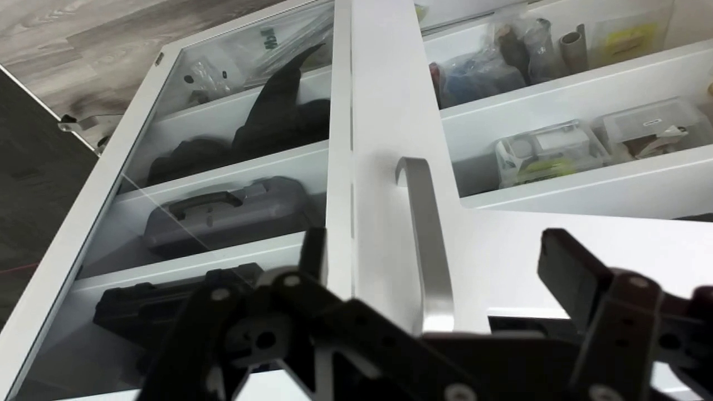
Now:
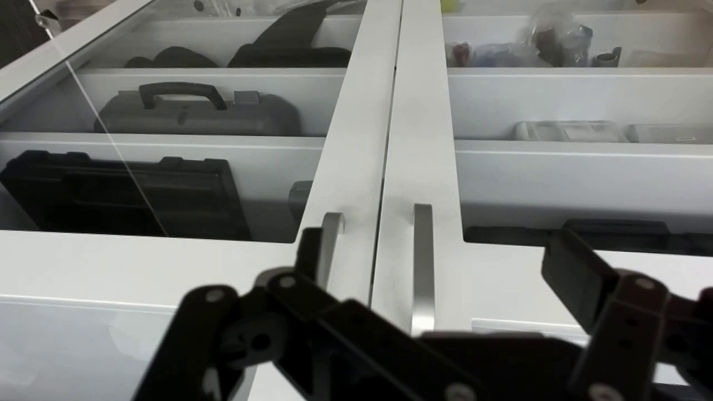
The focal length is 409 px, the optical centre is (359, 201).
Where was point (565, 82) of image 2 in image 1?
[526, 101]
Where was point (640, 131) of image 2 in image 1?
[607, 124]
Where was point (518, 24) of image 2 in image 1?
[478, 32]
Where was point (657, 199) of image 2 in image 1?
[622, 206]
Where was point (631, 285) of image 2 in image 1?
on the gripper
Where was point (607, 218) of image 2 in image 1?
hidden
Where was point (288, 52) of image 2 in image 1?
[279, 124]
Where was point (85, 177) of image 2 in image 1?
[155, 305]
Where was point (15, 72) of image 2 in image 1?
[73, 224]
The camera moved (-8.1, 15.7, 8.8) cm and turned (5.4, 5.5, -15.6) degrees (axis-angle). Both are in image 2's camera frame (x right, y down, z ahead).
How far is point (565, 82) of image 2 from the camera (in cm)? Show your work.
In image 1: (526, 101)
Lens distortion: small
Without the rotation = (526, 101) rotated by (-5.4, -5.5, 15.6) degrees = (495, 184)
Shift in y = 184 - 82 = 102 px
Pixels from centre = 184 - 201 = -17 px
Depth = (focal length * move down - pixels from centre * move ahead) / shift = (409 * 15.7 - (-17) * 8.8) / 102 = (6421.3 - (-149.6)) / 102 = 6570.9 / 102 = 64.4 cm
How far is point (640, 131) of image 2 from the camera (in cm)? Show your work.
In image 1: (607, 124)
Lens distortion: small
Without the rotation = (607, 124) rotated by (-5.4, -5.5, 15.6) degrees = (561, 226)
Shift in y = 226 - 131 = 95 px
Pixels from centre = 226 - 201 = 25 px
Depth = (focal length * move down - pixels from centre * move ahead) / shift = (409 * 15.7 - 25 * 8.8) / 95 = (6421.3 - 220) / 95 = 6201.3 / 95 = 65.3 cm
